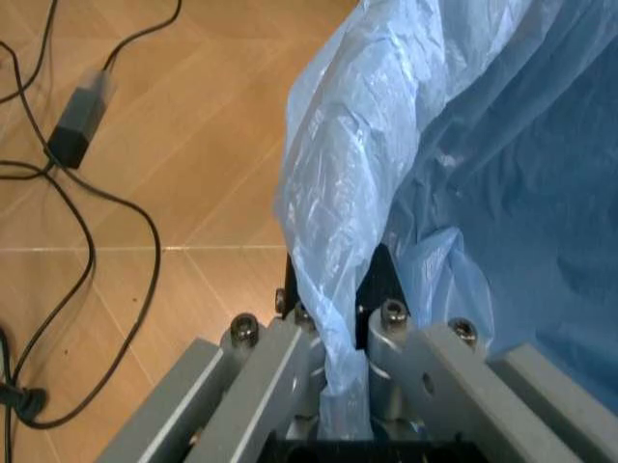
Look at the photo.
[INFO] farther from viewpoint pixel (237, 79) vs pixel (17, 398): Pixel (237, 79).
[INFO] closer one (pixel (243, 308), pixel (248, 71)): Pixel (243, 308).
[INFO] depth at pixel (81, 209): 58 cm.
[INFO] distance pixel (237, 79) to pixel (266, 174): 20 cm.
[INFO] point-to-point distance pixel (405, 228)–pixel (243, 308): 36 cm.
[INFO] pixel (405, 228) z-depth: 23 cm.
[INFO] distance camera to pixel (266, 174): 61 cm.
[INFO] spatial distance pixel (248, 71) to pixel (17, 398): 59 cm.
